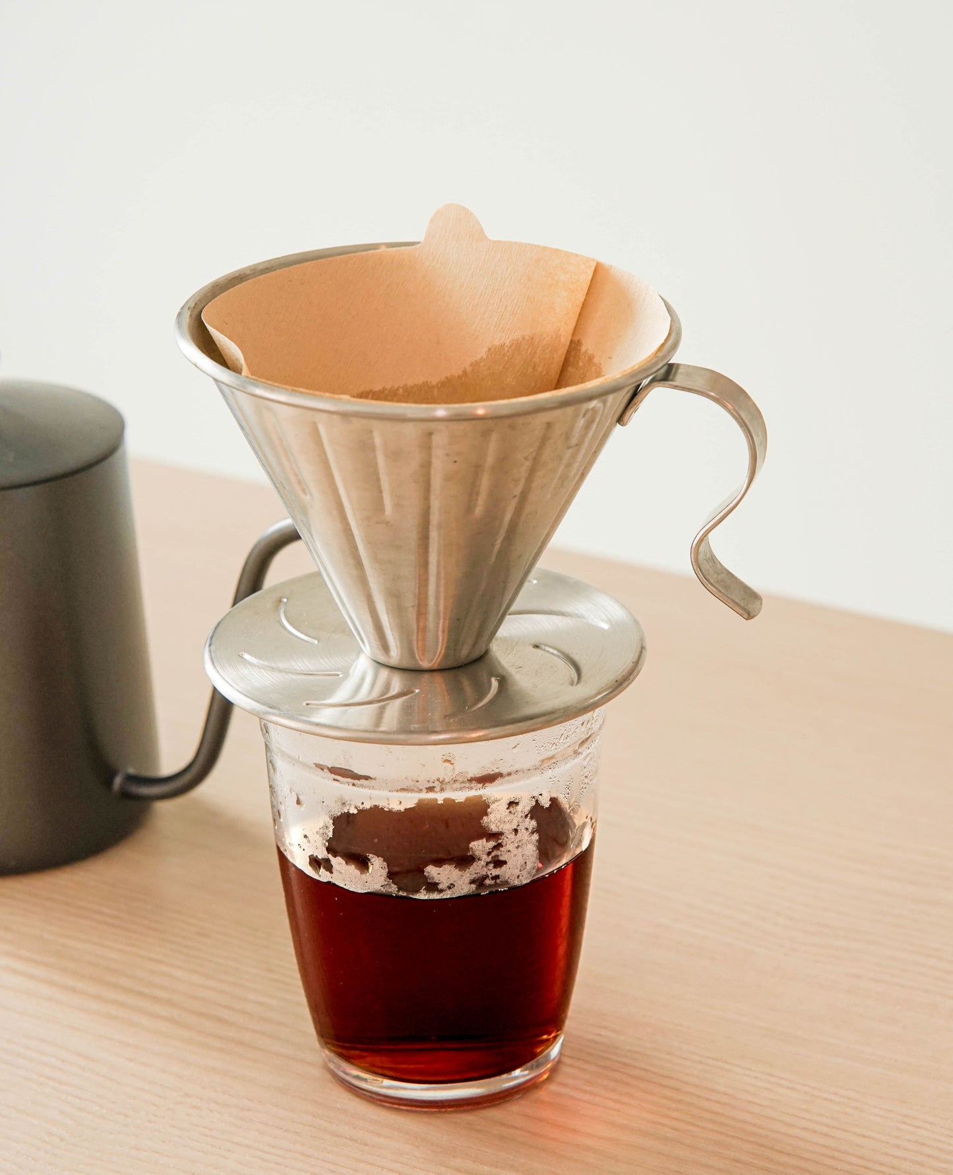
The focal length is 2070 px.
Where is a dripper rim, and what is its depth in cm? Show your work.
Location: (390, 410)
Opposite edges: (175, 329), (637, 386)
Size in the image = sqrt((637 - 175)^2 + (386 - 329)^2) = 466 px
Physical size ≈ 10.1 cm
Distance from the camera = focal length * physical size / size in the image = 2070 * 10.1 / 466 = 44.9 cm
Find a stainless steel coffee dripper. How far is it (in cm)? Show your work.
Location: (449, 488)
Opposite edges: (261, 464), (731, 506)
Size in the image = sqrt((731 - 261)^2 + (506 - 464)^2) = 472 px
Physical size ≈ 10.7 cm
Distance from the camera = focal length * physical size / size in the image = 2070 * 10.7 / 472 = 46.9 cm
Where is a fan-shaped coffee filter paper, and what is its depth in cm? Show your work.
Location: (438, 321)
Opposite edges: (206, 324), (667, 314)
Size in the image = sqrt((667 - 206)^2 + (324 - 314)^2) = 461 px
Physical size ≈ 11.3 cm
Distance from the camera = focal length * physical size / size in the image = 2070 * 11.3 / 461 = 50.7 cm
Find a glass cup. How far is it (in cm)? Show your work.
Location: (438, 903)
Opposite edges: (435, 748), (442, 1107)
Size in the image = sqrt((442 - 435)^2 + (1107 - 748)^2) = 359 px
Physical size ≈ 8.9 cm
Distance from the camera = focal length * physical size / size in the image = 2070 * 8.9 / 359 = 51.3 cm
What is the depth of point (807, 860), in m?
0.620
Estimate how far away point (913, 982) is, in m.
0.571
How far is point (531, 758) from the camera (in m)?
0.512
